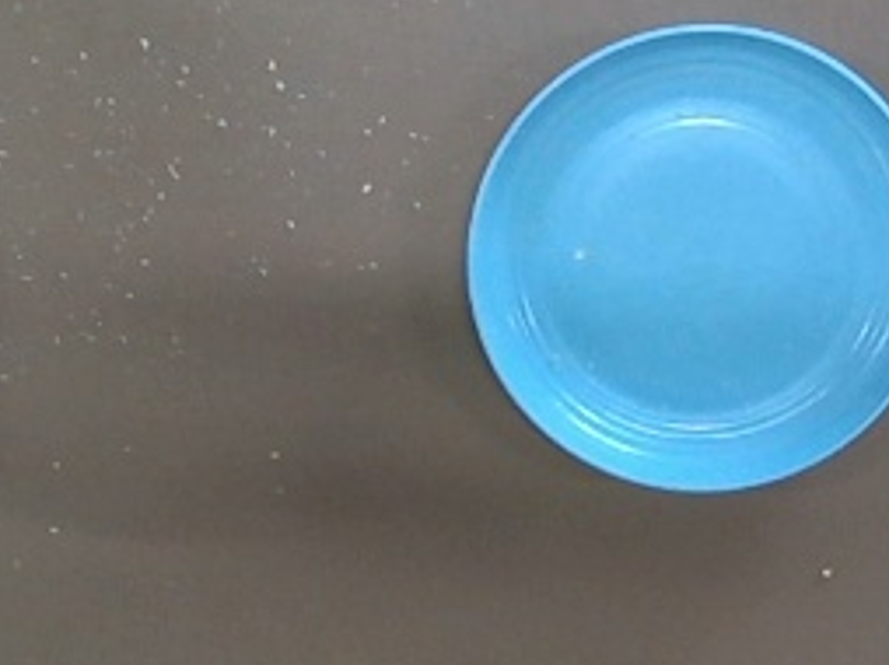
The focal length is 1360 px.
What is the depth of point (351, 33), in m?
0.571
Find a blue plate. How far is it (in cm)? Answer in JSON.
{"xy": [708, 243], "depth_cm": 58.2}
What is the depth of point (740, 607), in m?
0.623
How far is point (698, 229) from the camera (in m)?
0.581
